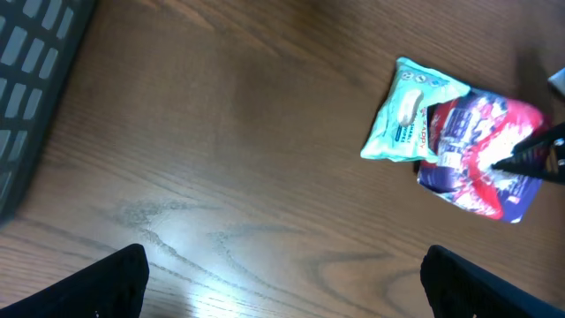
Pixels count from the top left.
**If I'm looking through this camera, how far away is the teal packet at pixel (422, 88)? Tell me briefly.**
I'd estimate 32.3 centimetres.

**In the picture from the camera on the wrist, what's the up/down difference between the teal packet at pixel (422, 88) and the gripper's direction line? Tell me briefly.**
Roughly 0.2 centimetres up.

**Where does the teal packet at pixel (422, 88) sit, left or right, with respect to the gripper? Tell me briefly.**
Going by the photo, right.

